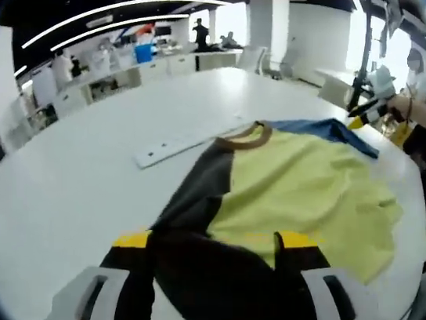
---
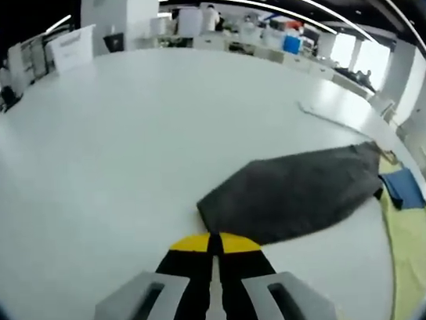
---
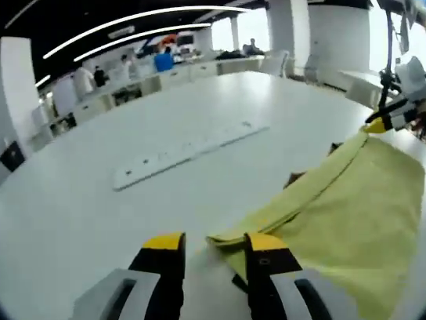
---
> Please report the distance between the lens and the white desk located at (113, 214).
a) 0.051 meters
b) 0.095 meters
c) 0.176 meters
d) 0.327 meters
c) 0.176 meters
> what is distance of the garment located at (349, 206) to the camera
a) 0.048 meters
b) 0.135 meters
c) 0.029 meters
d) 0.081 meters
b) 0.135 meters
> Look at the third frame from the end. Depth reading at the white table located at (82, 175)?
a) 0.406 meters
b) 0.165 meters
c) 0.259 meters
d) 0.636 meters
c) 0.259 meters
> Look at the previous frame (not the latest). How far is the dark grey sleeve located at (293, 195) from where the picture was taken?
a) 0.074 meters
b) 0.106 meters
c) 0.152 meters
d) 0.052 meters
c) 0.152 meters
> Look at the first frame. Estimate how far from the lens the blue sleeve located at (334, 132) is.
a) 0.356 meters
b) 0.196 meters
a) 0.356 meters
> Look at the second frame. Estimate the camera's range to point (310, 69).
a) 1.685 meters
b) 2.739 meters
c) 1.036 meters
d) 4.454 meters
a) 1.685 meters
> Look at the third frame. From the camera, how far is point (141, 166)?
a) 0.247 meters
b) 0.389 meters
a) 0.247 meters
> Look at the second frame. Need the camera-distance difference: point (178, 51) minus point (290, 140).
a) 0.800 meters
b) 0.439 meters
b) 0.439 meters
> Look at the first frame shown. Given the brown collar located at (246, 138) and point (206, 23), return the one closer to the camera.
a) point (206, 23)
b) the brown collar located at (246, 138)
b) the brown collar located at (246, 138)
